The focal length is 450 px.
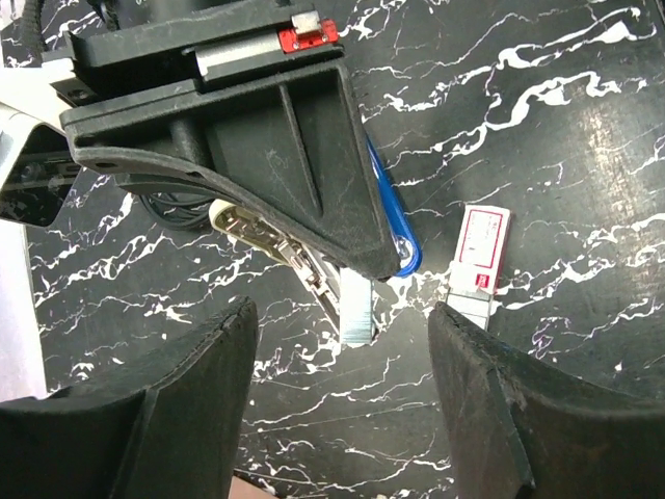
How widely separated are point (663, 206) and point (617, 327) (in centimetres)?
9.4

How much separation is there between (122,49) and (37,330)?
54.1cm

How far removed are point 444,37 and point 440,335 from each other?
0.341 metres

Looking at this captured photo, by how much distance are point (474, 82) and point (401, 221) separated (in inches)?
5.20

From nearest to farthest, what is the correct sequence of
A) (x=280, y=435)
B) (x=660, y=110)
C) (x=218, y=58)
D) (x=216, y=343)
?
1. (x=216, y=343)
2. (x=218, y=58)
3. (x=660, y=110)
4. (x=280, y=435)

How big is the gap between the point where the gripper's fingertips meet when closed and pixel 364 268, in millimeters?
25

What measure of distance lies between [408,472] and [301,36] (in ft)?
1.139

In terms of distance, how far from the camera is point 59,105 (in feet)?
0.559

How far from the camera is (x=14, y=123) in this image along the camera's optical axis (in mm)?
174

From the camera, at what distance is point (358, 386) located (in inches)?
15.55

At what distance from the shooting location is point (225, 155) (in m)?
0.168

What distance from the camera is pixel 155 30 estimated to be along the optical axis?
147 millimetres

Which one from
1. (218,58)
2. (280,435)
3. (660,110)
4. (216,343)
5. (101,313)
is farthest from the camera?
(101,313)

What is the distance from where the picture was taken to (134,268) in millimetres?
510

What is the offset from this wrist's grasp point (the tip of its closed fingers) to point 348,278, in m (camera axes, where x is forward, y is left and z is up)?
(0.027, -0.004, 0.008)

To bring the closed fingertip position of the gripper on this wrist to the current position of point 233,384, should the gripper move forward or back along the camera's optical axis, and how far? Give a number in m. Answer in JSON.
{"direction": "back", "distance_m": 0.031}

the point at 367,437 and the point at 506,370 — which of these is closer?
the point at 506,370

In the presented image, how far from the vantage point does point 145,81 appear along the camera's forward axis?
16.1 cm

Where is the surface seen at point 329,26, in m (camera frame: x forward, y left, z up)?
(0.156, 0.001, 0.077)

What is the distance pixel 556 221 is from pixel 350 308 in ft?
0.791

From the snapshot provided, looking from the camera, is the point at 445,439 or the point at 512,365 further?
the point at 445,439

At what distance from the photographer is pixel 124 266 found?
51.6 centimetres

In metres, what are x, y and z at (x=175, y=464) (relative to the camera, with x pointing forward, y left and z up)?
(0.080, 0.028, -0.038)

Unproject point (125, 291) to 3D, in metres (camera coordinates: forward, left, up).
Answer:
(0.513, 0.233, -0.048)

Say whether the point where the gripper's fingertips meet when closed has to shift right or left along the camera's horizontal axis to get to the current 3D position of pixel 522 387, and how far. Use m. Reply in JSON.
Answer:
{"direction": "right", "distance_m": 0.030}

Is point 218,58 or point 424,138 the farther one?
point 424,138

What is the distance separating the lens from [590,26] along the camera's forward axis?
13.48 inches
